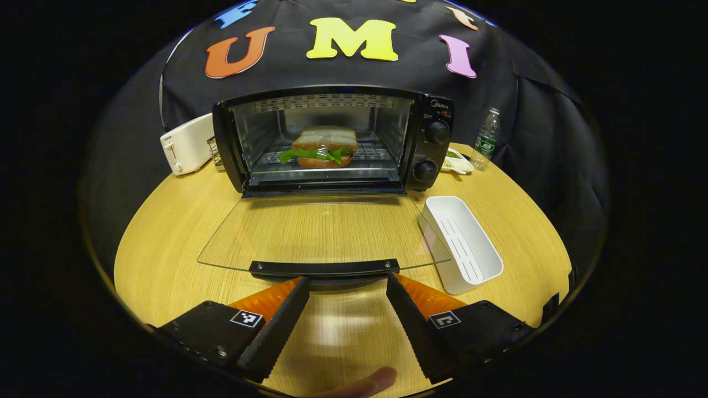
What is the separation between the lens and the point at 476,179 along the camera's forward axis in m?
0.35

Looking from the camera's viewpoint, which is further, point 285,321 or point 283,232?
point 283,232

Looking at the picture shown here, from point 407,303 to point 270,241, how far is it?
0.19 metres

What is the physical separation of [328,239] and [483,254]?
0.21 m

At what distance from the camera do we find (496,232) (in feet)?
0.73

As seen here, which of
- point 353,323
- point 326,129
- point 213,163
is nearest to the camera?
point 353,323

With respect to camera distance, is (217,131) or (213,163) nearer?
(217,131)

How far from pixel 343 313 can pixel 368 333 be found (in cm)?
3.7

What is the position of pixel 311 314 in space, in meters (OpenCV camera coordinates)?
(-0.042, 0.133, 0.148)

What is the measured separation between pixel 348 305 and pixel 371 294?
0.03m

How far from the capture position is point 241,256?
0.19 m

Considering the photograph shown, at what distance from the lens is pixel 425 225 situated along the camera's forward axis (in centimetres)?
22.7

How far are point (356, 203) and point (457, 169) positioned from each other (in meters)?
0.26

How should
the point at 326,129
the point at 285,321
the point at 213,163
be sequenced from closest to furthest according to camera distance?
the point at 285,321 < the point at 326,129 < the point at 213,163

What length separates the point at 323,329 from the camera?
13.4cm

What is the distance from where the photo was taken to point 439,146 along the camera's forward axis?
0.22 meters

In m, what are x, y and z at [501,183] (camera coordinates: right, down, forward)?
(0.409, -0.062, 0.351)

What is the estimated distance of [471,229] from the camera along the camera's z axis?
197mm

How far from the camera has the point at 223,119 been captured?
0.539 ft

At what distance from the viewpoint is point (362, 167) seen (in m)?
0.28

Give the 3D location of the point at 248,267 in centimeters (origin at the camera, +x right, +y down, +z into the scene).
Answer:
(-12.9, 9.2, 18.0)

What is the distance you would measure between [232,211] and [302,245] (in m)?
0.15

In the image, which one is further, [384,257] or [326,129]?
[326,129]
